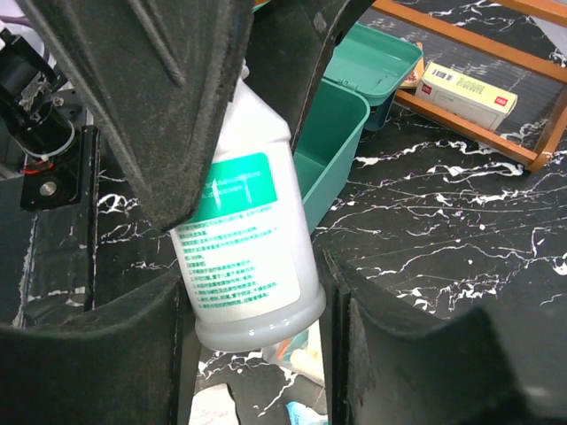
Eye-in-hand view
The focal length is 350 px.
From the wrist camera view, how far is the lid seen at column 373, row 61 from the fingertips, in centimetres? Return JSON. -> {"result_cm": 35.6}
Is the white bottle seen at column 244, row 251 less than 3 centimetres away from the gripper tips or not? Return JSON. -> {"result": false}
